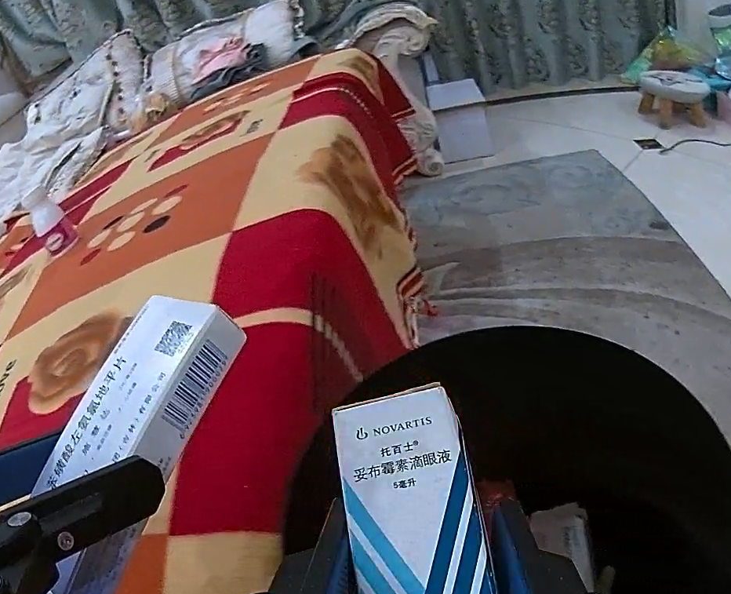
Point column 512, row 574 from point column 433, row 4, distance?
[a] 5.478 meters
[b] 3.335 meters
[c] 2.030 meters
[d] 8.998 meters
[c]
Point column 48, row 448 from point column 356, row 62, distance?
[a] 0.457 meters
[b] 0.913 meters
[b]
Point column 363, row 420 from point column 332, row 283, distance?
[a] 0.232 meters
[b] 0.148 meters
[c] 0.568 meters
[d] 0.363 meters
[a]
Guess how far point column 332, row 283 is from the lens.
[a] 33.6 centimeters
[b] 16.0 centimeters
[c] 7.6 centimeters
[a]
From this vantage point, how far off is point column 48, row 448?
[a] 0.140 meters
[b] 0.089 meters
[a]
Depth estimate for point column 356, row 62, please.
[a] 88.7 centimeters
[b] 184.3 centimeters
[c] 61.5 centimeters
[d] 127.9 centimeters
[a]
